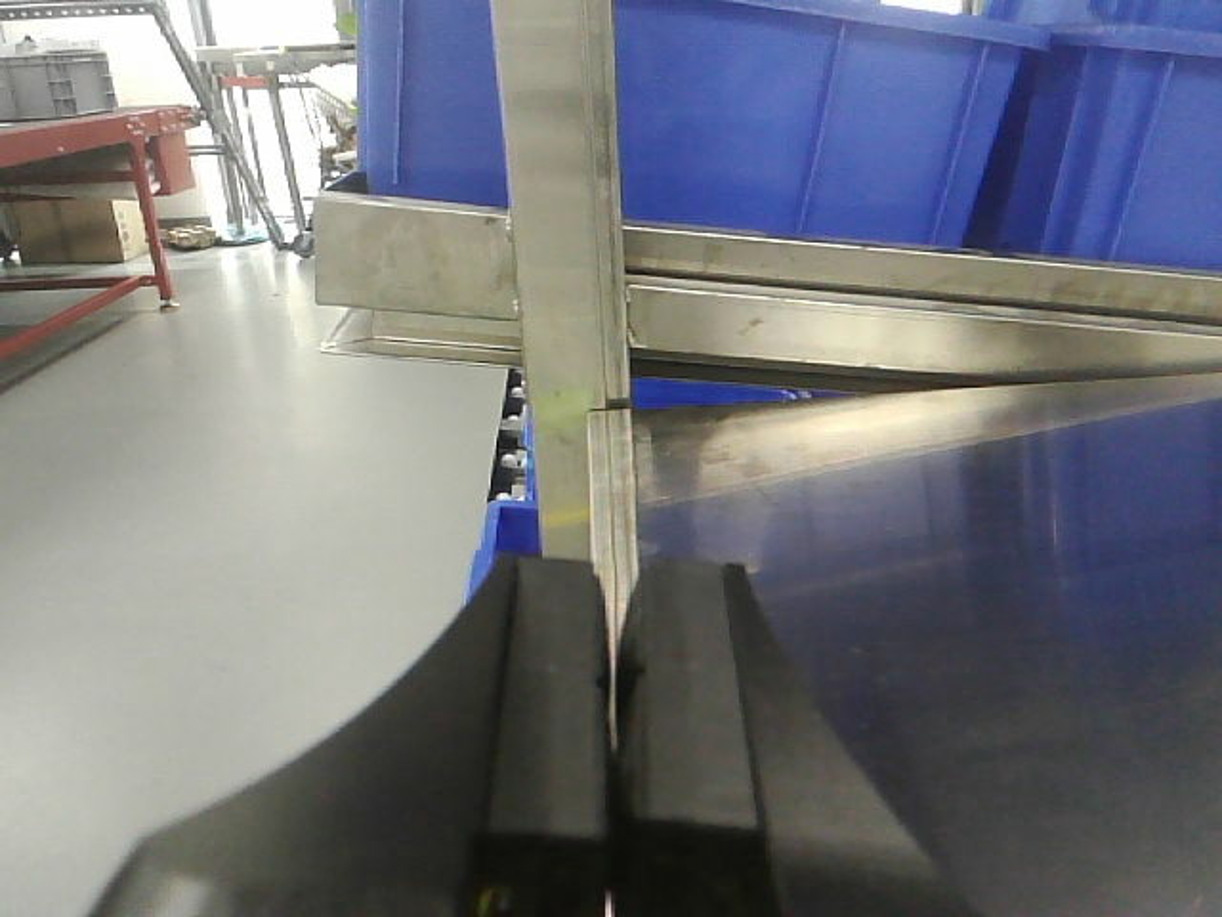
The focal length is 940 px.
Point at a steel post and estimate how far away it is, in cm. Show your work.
Position in the image: (554, 247)
Edge pixels: (517, 281), (624, 274)
Size in pixels = √((624 − 517)² + (281 − 274)²) = 107 px
Physical size ≈ 6.2 cm
Distance from the camera = focal length × physical size / size in pixels = 940 × 6.2 / 107 = 54.5 cm
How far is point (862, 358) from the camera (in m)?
0.61
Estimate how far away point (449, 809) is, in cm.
6.9
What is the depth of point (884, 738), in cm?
30.0
